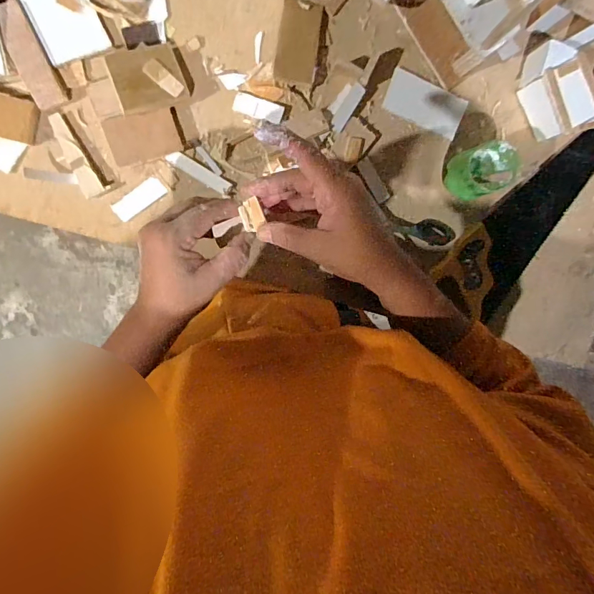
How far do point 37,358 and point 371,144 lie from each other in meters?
1.301

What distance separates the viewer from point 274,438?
261mm

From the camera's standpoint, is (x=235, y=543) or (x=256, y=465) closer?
(x=235, y=543)

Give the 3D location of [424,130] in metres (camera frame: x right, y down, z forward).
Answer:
(0.158, -0.205, 0.495)

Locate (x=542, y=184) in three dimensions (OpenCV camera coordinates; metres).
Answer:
(0.316, -0.144, 0.517)

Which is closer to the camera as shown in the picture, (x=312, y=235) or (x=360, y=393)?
(x=360, y=393)

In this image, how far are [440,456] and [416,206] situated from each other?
343 mm

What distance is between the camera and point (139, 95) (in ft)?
1.394

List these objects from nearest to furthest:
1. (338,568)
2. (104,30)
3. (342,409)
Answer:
(338,568) < (342,409) < (104,30)

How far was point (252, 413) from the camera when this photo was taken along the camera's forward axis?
0.277 meters

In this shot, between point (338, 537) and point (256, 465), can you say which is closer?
point (338, 537)

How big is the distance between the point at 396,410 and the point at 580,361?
1.460 ft

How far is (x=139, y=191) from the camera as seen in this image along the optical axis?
469 millimetres

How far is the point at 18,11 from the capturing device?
1.391ft

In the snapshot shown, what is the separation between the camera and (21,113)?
0.441 meters

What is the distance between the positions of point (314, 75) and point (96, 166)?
27.4 cm

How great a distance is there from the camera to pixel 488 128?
1.686 ft

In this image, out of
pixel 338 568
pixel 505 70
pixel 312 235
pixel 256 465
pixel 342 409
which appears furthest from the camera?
pixel 505 70

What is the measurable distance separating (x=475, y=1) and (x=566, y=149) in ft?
0.735

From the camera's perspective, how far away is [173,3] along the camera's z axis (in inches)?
17.96

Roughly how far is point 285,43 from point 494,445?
1.516 feet

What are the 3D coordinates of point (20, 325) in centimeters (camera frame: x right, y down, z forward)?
(-88.5, 9.0, 128.4)

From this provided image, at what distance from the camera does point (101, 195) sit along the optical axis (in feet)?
1.511
